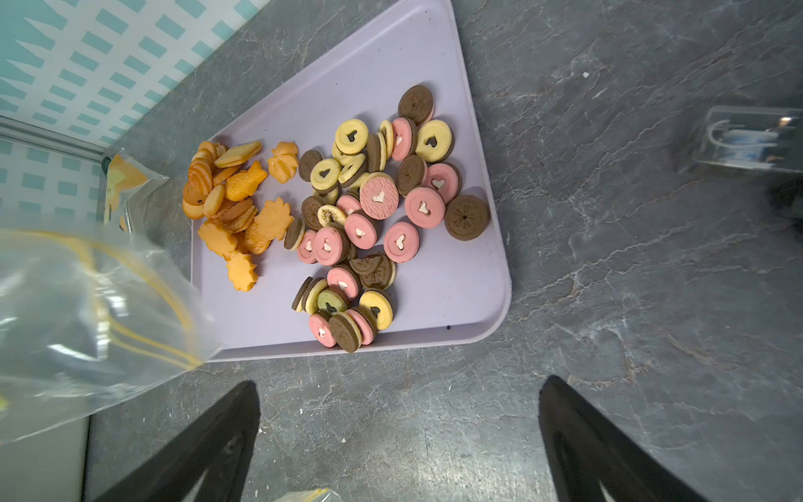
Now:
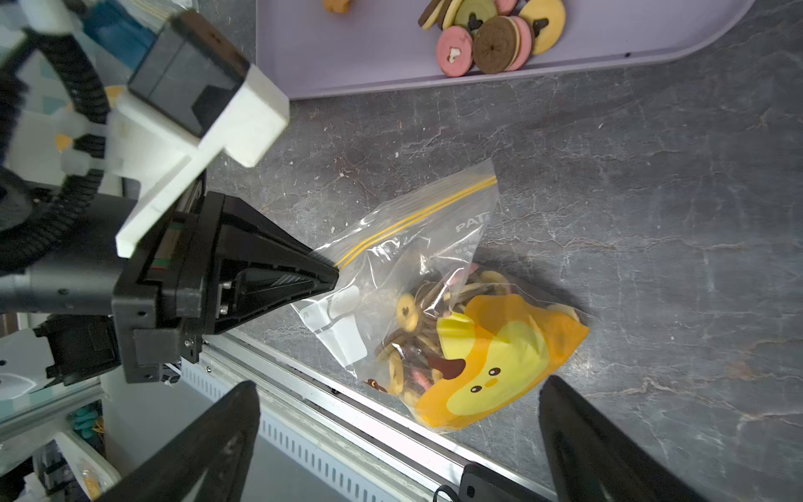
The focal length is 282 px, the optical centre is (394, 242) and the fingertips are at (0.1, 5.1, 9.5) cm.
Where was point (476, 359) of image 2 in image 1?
out of view
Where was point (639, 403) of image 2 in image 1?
out of view
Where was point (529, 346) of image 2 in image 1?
out of view
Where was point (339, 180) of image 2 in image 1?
[259, 436]
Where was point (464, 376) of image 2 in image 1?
out of view
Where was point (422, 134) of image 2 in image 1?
[318, 392]
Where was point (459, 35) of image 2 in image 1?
[319, 321]
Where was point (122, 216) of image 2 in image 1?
out of view
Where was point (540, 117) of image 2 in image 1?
[403, 378]
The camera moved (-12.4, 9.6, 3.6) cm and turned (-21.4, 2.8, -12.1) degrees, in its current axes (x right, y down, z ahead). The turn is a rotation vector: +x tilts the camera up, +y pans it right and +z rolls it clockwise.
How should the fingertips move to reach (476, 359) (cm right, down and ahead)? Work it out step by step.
Same point in image 1: out of view, so can't triangulate
Depth ≈ 15.4 cm
Right of the camera ≈ 4.5 cm
Down from the camera ≈ 5.9 cm
From the fingertips = (right, down, depth) - fingertips = (4.5, 5.9, 15.4) - (0.1, 5.1, 9.5) = (4.4, 0.8, 5.9) cm
Between the fingers? no
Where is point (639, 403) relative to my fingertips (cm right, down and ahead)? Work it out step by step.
Same point in image 1: out of view, so can't triangulate
Depth ≈ 19.7 cm
Right of the camera ≈ 17.2 cm
Down from the camera ≈ 10.5 cm
From the fingertips = (right, down, depth) - fingertips = (17.2, 10.5, 19.7) - (0.1, 5.1, 9.5) = (17.1, 5.4, 10.2) cm
Between the fingers? no
